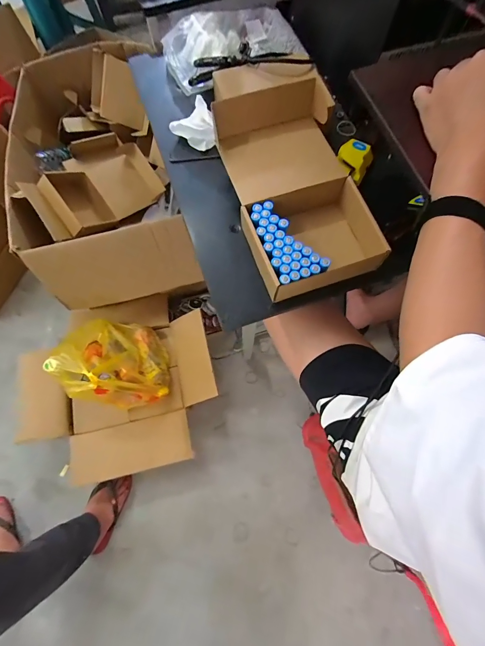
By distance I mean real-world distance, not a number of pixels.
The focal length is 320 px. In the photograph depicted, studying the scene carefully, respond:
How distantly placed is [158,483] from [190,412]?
24.3cm

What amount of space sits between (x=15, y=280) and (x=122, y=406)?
0.72m

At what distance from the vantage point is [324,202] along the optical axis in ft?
1.54

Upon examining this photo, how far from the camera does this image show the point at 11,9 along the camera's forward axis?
1157mm

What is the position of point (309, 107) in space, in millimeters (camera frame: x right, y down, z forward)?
(100, -324, 473)

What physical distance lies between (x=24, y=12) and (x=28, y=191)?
1008 mm

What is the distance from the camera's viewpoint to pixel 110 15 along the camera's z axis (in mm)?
1754

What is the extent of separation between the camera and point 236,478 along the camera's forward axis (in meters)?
0.99

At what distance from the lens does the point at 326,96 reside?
0.47 meters

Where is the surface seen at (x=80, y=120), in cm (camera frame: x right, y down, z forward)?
(-52.5, -65.7, 102.7)

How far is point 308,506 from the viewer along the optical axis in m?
0.97

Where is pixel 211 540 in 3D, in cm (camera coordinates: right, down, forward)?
(-9.4, 65.0, 94.1)

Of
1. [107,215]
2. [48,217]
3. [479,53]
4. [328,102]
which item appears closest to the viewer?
[479,53]

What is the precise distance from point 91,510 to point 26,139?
108.4cm

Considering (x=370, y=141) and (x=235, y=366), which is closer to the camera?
(x=370, y=141)

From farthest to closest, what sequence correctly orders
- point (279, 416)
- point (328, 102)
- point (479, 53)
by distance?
1. point (279, 416)
2. point (328, 102)
3. point (479, 53)

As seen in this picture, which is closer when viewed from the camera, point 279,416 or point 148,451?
point 148,451

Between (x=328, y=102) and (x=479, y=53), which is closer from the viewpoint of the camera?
(x=479, y=53)

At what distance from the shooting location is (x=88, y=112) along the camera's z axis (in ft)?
3.39

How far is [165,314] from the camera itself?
40.84 inches

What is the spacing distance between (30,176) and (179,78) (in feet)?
1.96

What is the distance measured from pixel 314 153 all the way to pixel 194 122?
216 mm

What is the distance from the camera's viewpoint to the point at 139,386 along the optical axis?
834 millimetres
